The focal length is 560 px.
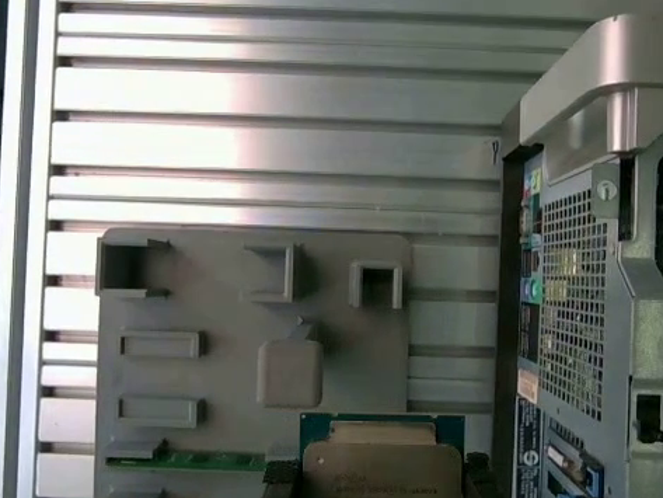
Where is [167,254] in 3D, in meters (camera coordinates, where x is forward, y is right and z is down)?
(0.396, -0.116, 0.004)

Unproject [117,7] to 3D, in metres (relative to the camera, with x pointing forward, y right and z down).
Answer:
(0.415, -0.158, -0.177)

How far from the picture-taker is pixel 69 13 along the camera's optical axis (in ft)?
1.36

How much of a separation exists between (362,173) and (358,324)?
0.354 ft

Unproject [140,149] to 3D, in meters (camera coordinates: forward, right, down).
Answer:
(0.407, -0.138, -0.072)

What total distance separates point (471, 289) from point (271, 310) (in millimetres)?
143

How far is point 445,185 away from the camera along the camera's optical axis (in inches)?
15.72

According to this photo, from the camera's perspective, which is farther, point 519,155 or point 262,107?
point 262,107

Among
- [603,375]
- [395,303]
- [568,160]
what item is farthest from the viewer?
[395,303]

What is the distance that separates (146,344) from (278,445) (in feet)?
0.38

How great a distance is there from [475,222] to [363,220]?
0.08 meters

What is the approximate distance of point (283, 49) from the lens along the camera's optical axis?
40.8 centimetres

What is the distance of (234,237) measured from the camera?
1.295ft

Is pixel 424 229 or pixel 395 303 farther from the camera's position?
pixel 424 229

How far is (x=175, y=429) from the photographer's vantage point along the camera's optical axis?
0.39 metres

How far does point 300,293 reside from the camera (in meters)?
0.39

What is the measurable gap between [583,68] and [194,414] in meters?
0.31

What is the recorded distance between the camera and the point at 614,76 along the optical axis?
0.23m

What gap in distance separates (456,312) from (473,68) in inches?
6.95

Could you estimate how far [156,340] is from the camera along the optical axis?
0.38 meters

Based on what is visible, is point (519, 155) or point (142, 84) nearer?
point (519, 155)

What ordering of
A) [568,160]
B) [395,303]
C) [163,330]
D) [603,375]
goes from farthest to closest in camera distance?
[163,330] → [395,303] → [568,160] → [603,375]

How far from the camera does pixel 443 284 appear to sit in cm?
39.6
